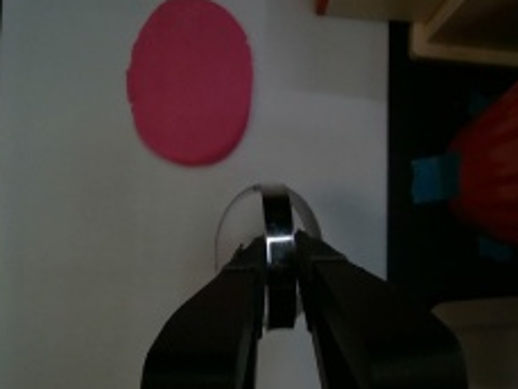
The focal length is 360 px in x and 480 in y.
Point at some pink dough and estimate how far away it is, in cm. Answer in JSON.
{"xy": [195, 78], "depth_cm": 24.0}
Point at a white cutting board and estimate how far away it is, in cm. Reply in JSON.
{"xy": [64, 263], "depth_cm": 23.7}
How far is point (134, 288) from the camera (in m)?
0.239
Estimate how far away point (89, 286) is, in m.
0.238
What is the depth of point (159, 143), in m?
0.239
